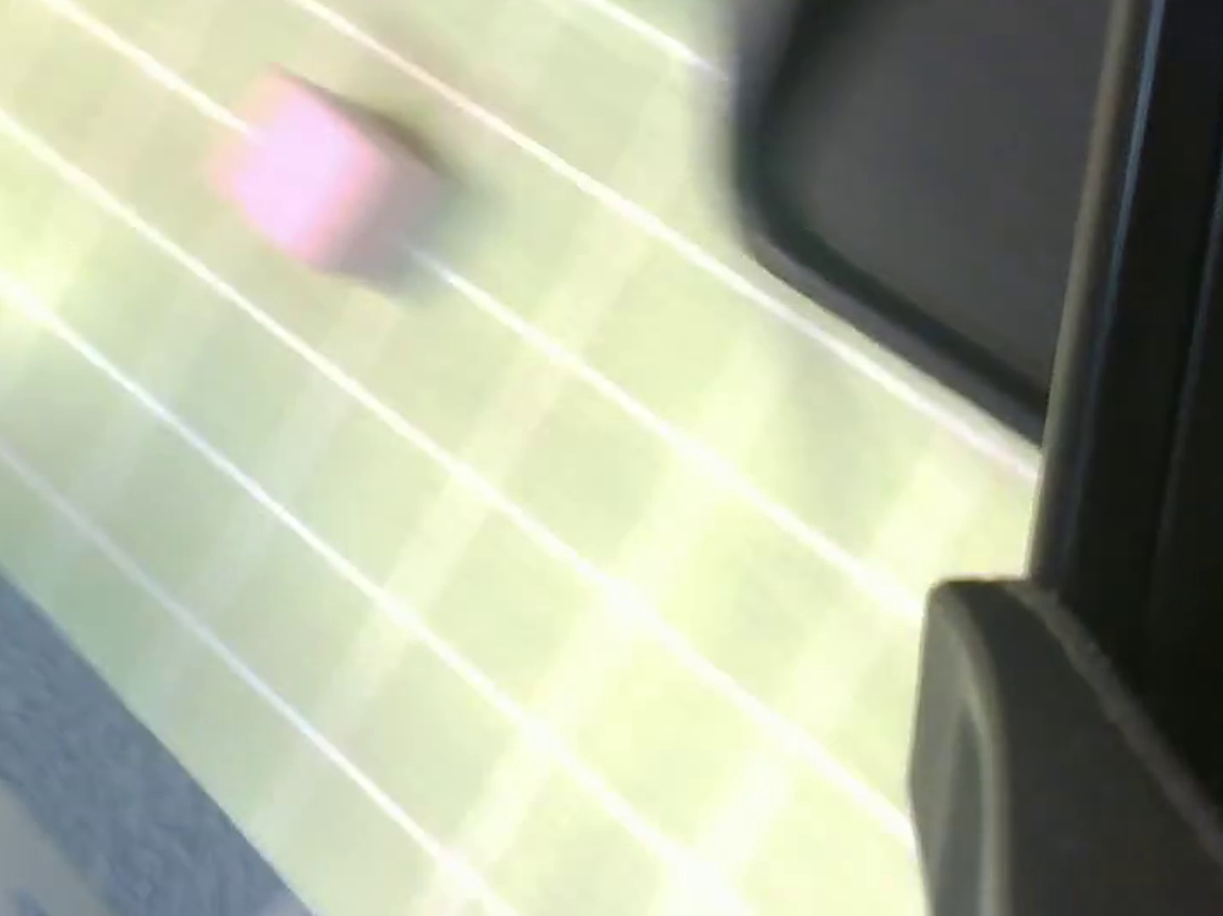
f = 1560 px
width (the pink cube at column 324, row 178) - 49 millimetres
